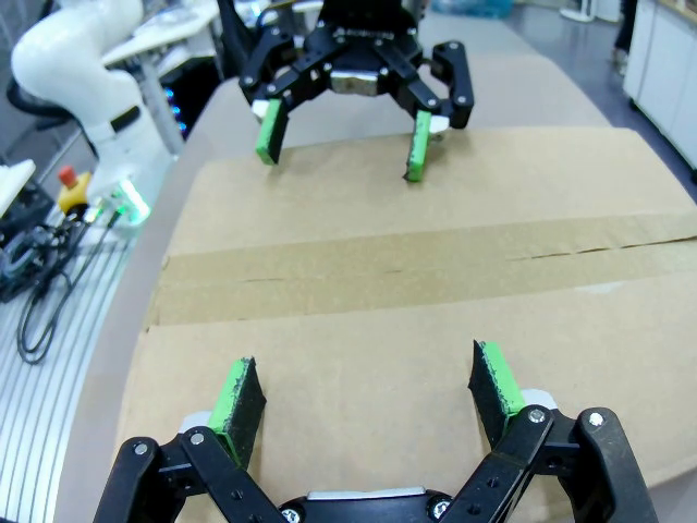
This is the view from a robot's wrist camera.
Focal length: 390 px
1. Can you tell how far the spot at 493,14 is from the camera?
Around 265.6 cm.
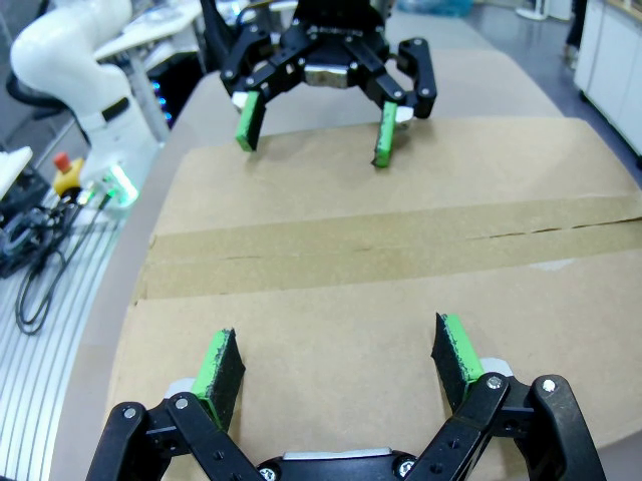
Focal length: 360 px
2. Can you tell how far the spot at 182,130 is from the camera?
Around 49.8 cm.
